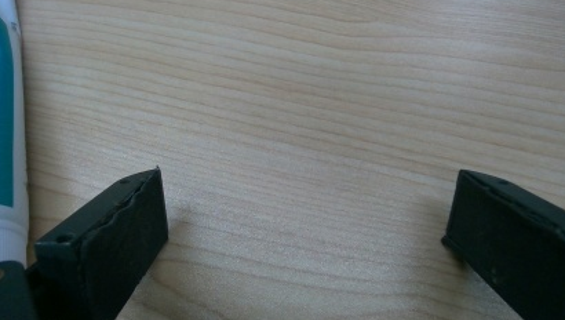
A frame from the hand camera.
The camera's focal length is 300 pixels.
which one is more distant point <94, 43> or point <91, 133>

Point <94, 43>

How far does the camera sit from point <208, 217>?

3.9 in

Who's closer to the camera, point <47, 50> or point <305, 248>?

Point <305, 248>

